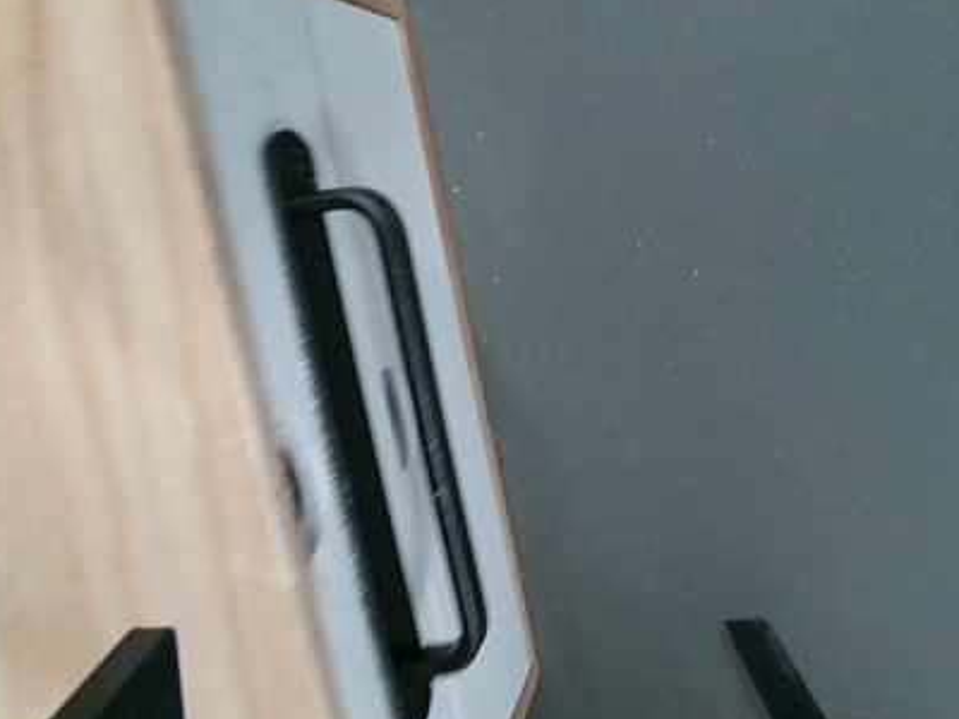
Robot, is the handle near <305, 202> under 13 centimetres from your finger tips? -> no
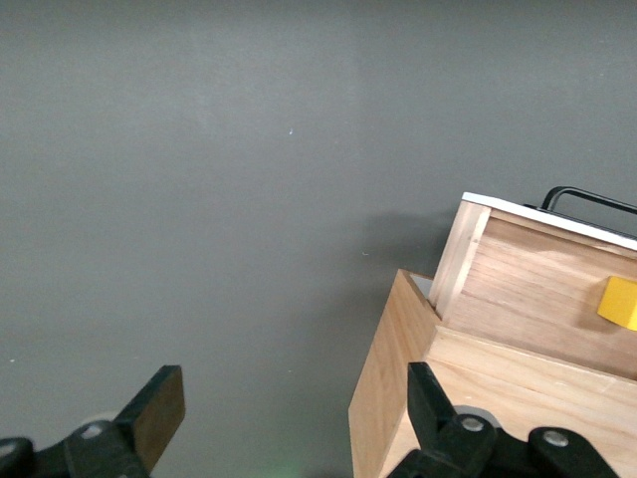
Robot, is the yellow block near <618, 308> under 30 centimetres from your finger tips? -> no
